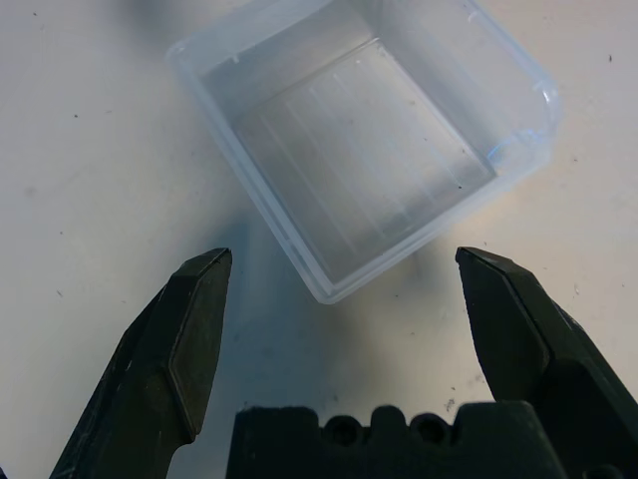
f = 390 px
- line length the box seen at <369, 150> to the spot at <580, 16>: 11.3 cm
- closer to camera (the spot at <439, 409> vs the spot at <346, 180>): The spot at <439, 409>
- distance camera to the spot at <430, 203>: 15.4 cm
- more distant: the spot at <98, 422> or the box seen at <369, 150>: The box seen at <369, 150>
